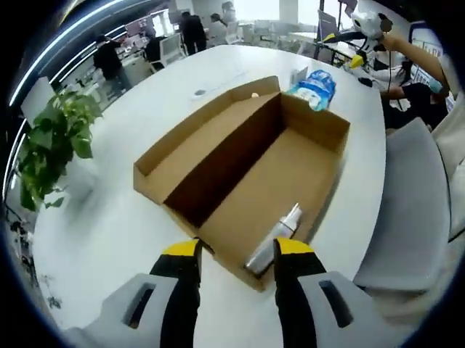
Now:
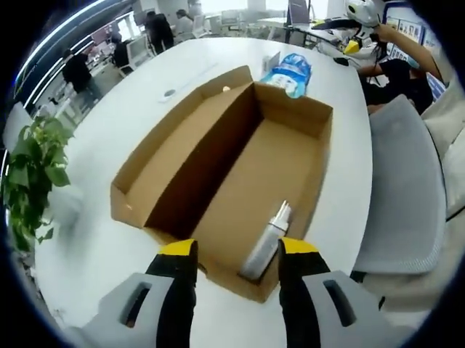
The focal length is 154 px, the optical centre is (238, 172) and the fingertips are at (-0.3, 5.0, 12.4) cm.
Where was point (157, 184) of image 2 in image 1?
[178, 172]
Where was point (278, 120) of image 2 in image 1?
[299, 130]
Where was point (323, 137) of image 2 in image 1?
[339, 150]
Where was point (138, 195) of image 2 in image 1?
[159, 178]
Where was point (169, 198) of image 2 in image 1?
[190, 183]
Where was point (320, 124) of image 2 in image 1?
[336, 137]
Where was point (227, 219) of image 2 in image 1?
[240, 213]
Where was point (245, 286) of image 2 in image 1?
[248, 277]
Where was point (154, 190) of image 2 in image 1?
[175, 176]
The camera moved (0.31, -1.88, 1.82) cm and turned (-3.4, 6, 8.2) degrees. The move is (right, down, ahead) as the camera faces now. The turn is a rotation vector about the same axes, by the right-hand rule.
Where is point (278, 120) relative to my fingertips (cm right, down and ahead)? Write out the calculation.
Match in image 1: (299, 130)
Lens distortion: small
Corrected for the turn = (299, 130) rotated by (3.4, -6, -8.2) degrees = (275, 115)
Shift in y = 115 − 120 = -5 px, too small to triangulate
Depth ≈ 30.0 cm
Right of the camera ≈ 8.4 cm
Down from the camera ≈ -10.9 cm
Offset = (right, down, depth) − fingertips = (8.4, -10.9, 30.0) − (-0.3, 5.0, 12.4) = (8.7, -15.9, 17.6) cm
Between the fingers? no
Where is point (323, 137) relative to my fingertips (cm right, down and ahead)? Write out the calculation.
Match in image 1: (339, 150)
Lens distortion: too large to triangulate
Depth ≈ 22.7 cm
Right of the camera ≈ 14.5 cm
Down from the camera ≈ -6.0 cm
Offset = (right, down, depth) − fingertips = (14.5, -6.0, 22.7) − (-0.3, 5.0, 12.4) = (14.8, -11.0, 10.3) cm
Between the fingers? no
